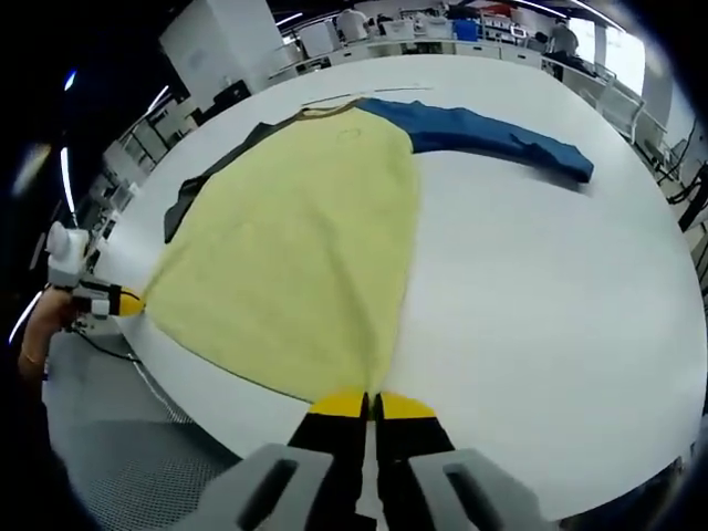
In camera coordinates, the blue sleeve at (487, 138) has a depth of 18.7 centimeters.
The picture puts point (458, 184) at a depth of 17.8 centimeters.
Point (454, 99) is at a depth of 27.3 centimeters.
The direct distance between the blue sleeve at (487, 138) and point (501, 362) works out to 21.8 centimeters.
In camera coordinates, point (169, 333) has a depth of 18.3 centimeters.
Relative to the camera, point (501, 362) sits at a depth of 11.1 centimeters.
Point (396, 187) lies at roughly 18.7 centimeters from the camera.
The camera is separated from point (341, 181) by 20.8 centimeters.
